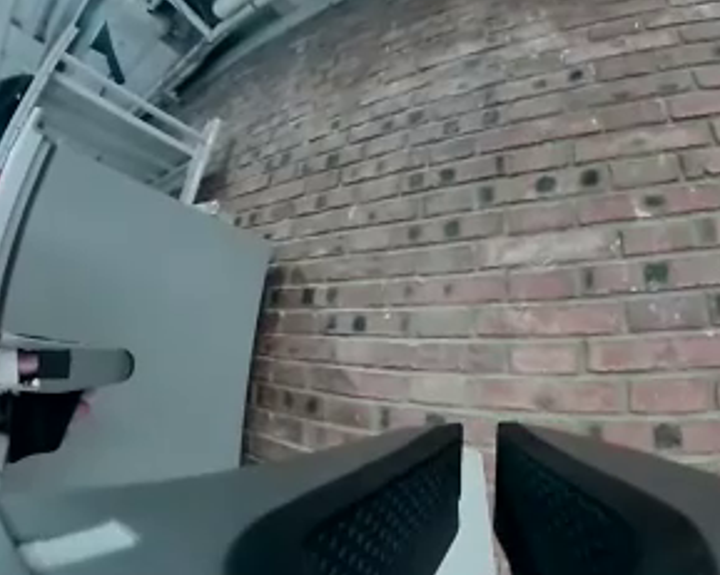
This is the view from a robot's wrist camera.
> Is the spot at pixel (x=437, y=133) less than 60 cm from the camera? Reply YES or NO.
NO
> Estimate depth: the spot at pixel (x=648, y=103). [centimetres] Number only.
46.5
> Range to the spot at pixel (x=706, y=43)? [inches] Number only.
15.7
